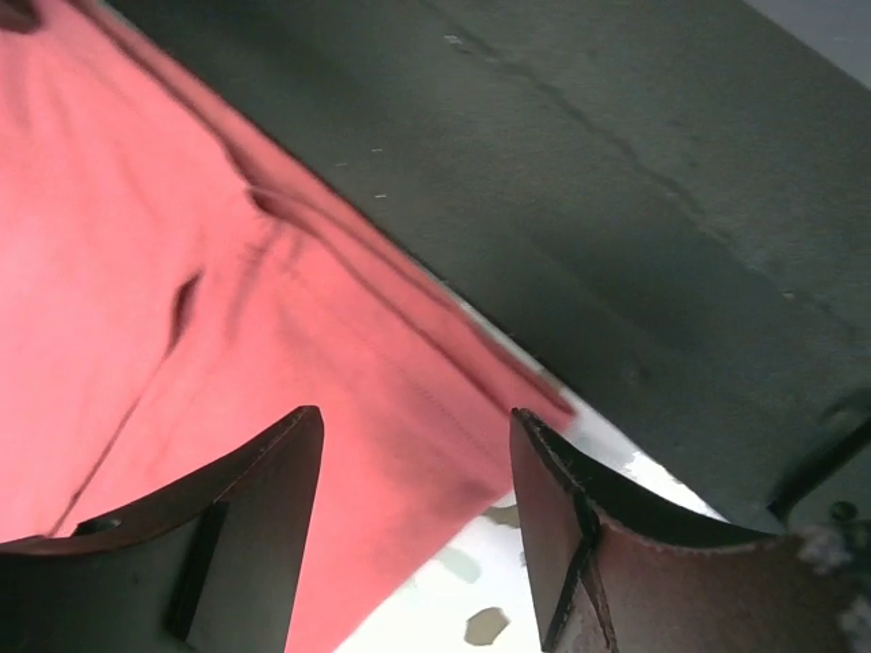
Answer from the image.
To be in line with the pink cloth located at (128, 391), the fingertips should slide 12.3 centimeters to the left.
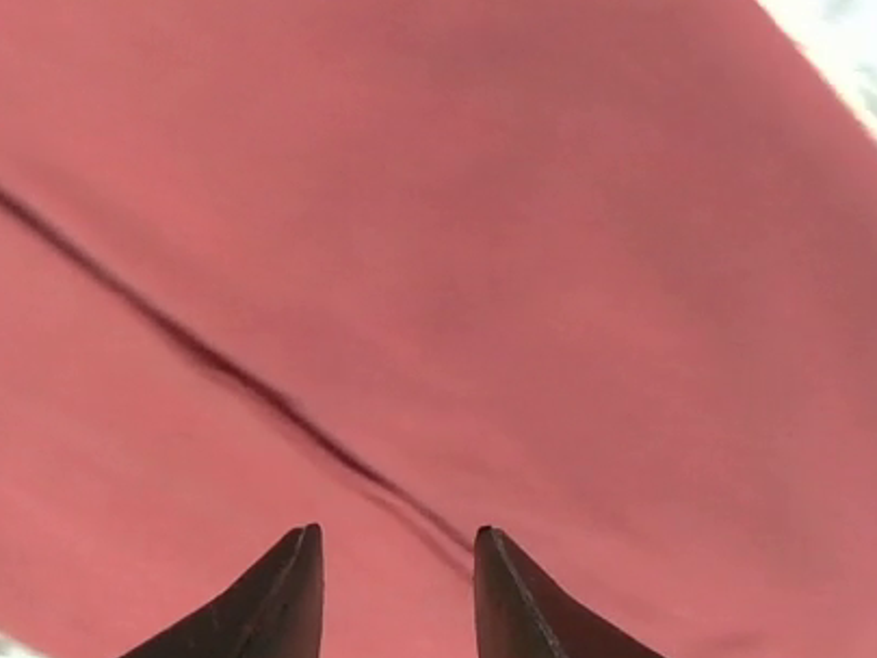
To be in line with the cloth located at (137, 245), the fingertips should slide 5.8 centimeters to the left.
